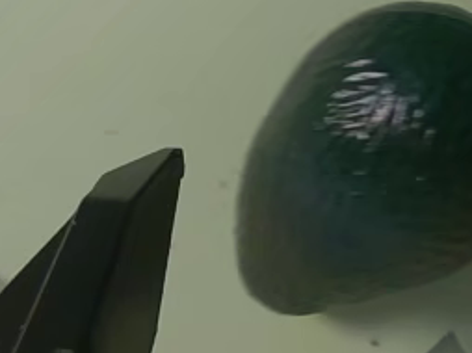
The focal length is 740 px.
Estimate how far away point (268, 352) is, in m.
0.221
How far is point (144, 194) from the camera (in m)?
0.104
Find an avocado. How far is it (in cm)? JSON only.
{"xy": [391, 158], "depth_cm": 12.9}
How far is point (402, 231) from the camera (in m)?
0.136
